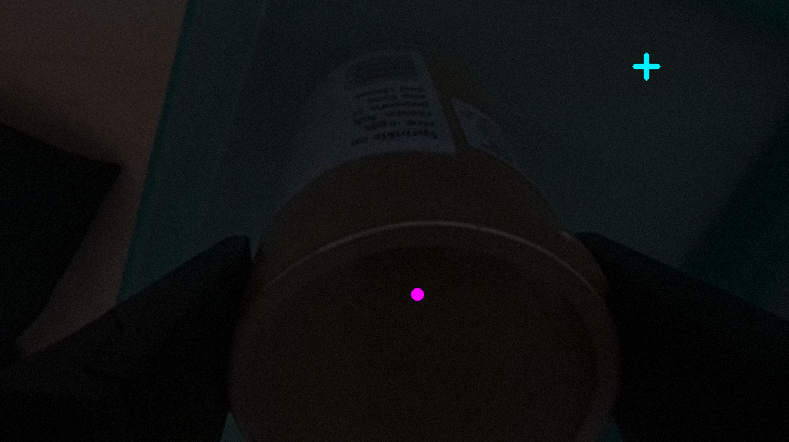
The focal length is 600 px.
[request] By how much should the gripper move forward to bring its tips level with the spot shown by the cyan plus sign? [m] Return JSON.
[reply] {"result_m": 0.091}
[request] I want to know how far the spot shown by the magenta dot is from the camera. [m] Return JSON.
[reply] {"result_m": 0.088}
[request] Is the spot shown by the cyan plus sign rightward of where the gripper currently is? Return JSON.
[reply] {"result": true}
